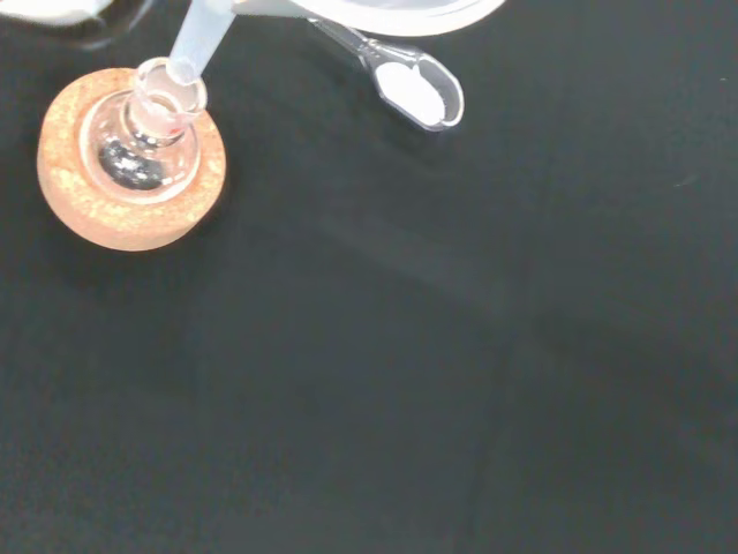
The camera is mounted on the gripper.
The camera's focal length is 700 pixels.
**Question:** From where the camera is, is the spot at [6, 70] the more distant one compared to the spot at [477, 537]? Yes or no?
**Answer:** No.

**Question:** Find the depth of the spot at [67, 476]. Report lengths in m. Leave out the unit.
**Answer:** 0.302

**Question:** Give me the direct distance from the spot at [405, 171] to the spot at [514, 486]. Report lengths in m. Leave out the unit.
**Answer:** 0.196

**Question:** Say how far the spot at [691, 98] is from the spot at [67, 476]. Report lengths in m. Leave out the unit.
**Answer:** 0.520

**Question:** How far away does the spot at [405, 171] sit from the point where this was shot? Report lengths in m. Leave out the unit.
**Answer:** 0.420

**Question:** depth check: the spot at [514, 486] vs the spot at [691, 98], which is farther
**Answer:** spot at [691, 98]

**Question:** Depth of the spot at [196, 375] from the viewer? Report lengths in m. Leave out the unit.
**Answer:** 0.337

